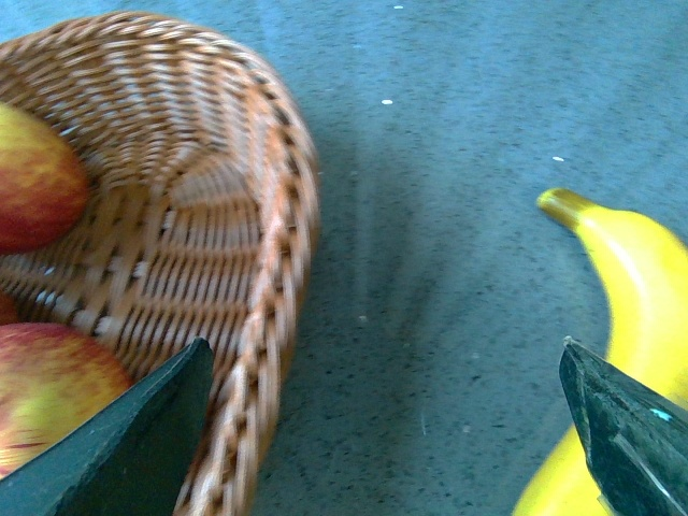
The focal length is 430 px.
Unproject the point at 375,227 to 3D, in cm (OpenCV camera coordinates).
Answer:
(1.9, -2.1, 25.0)

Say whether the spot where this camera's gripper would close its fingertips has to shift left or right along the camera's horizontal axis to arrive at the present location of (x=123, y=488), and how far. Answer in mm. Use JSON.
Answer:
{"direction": "left", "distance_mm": 44}

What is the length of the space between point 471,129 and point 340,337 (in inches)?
6.20

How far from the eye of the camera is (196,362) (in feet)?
0.29

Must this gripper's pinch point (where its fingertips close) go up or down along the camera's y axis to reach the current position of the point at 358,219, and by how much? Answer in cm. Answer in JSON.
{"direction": "up", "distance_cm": 4.7}

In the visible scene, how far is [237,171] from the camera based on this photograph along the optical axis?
251mm

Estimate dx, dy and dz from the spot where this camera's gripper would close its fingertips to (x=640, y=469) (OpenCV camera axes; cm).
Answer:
(4.4, 1.5, -2.7)

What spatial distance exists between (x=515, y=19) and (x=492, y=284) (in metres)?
0.21

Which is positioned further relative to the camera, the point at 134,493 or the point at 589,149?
the point at 589,149

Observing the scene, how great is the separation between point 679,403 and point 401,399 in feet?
0.38

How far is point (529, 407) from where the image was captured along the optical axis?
0.687 feet

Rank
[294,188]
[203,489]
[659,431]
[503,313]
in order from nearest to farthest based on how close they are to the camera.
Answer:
[659,431] < [203,489] < [294,188] < [503,313]

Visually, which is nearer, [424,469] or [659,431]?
[659,431]

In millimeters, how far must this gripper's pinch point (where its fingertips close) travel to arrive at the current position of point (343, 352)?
125

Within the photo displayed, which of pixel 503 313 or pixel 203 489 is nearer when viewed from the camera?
pixel 203 489

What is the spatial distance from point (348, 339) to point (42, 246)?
16.7 centimetres

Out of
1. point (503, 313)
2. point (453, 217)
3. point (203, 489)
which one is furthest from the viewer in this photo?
point (453, 217)

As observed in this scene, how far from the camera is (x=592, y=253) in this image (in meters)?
0.22

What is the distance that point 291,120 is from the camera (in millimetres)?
190

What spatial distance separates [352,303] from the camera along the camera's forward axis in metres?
0.23

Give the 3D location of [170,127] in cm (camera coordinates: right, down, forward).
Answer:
(-10.8, -8.5, 26.5)

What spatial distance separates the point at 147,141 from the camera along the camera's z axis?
0.875 feet

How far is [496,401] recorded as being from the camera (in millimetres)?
211

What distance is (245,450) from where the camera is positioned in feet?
0.46

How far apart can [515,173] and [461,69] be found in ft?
0.30

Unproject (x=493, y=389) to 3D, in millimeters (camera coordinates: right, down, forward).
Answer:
(75, 63, 213)

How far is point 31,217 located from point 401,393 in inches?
7.74
